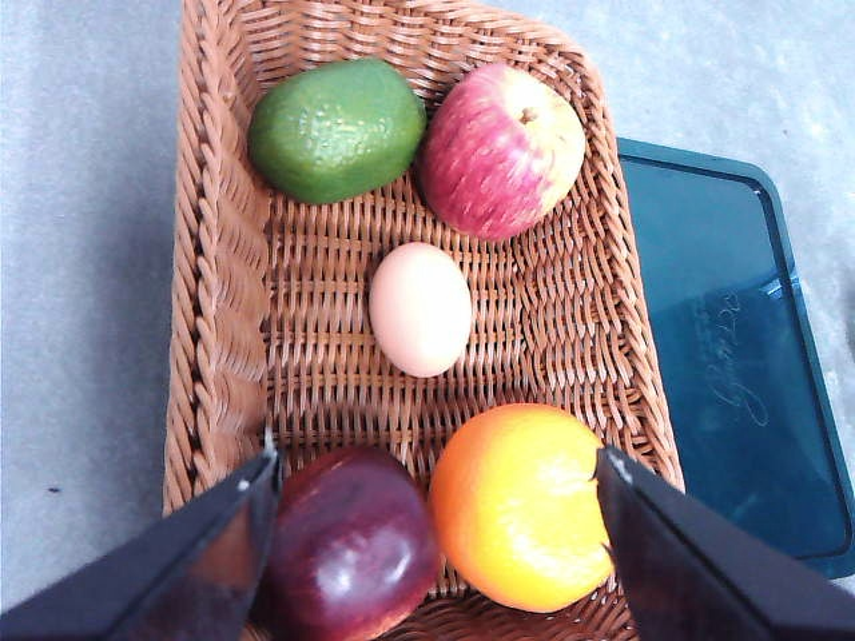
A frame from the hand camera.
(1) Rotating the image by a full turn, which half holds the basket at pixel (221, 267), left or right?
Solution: left
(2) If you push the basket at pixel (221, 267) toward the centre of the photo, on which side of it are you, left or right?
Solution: left
